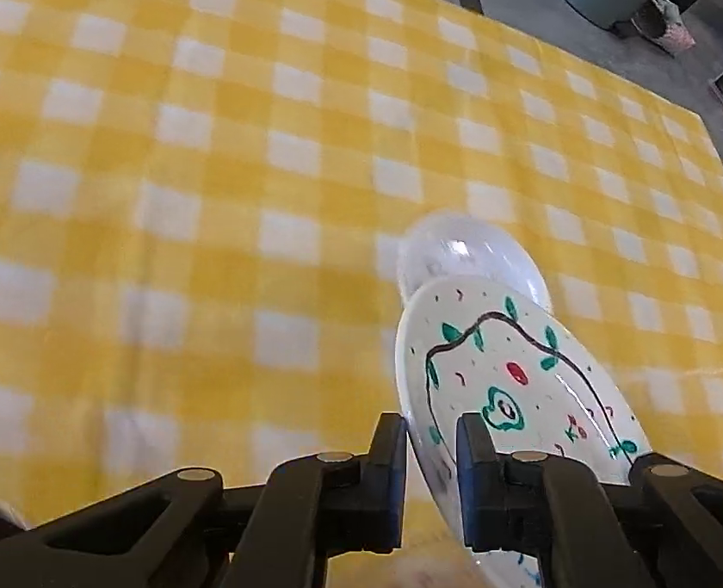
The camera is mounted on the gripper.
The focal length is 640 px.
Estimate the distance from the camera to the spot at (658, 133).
Roughly 55.3 cm.
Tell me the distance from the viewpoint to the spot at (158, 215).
Roughly 30.0 cm from the viewpoint.
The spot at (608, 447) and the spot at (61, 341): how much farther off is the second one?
The gap is 6.7 cm.
